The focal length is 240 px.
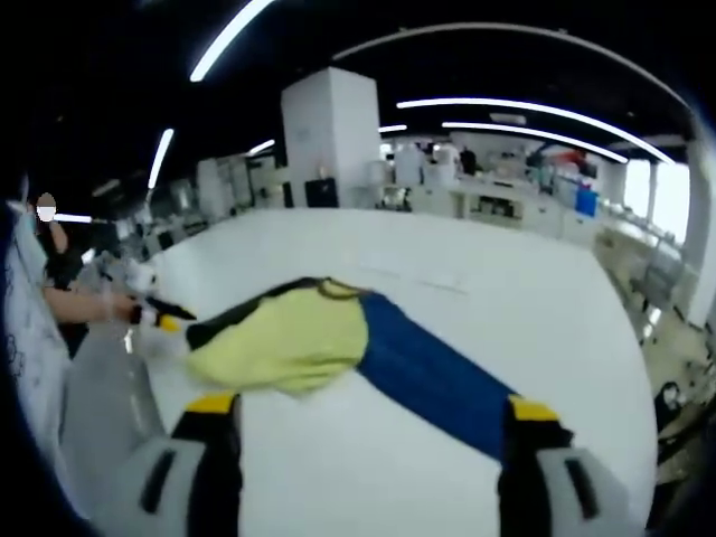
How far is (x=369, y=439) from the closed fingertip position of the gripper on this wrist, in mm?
157

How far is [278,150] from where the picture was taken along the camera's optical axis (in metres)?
2.980

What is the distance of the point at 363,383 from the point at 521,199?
91.66 inches

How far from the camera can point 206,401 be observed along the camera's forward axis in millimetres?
80

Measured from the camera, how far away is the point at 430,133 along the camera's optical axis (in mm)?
5236

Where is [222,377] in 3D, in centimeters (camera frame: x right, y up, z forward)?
(-21.9, -13.2, 28.6)

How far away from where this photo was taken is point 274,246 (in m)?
0.862

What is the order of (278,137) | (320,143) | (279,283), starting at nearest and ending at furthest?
(279,283), (320,143), (278,137)

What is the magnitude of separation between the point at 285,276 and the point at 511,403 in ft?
2.009

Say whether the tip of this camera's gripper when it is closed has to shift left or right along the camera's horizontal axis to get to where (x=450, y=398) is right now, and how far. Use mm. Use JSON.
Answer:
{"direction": "right", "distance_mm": 95}

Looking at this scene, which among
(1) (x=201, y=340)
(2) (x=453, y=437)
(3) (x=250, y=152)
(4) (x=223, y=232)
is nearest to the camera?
(2) (x=453, y=437)

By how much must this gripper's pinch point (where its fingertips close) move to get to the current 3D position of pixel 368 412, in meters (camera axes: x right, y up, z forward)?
(-0.010, -0.098, 0.137)

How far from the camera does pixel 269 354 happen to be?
343mm

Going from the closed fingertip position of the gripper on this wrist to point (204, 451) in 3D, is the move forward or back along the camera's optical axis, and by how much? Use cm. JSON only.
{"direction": "back", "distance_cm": 7.7}

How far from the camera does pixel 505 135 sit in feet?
14.549

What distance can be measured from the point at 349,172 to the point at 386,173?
0.534 m

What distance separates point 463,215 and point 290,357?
3047 millimetres

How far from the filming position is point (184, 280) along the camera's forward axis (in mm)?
691

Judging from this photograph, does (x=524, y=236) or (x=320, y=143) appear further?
(x=320, y=143)

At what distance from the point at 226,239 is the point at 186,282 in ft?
1.720

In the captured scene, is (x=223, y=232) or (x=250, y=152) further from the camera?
(x=250, y=152)

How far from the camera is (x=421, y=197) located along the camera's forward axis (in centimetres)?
233.4

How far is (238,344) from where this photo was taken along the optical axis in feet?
1.139

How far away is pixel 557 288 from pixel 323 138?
301.5cm

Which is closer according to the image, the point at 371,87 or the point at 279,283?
the point at 279,283

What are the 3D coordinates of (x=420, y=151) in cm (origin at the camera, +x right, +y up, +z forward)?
(57.0, 150.4, 219.5)

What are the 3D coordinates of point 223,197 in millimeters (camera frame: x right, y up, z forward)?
(-3827, 2444, 5019)
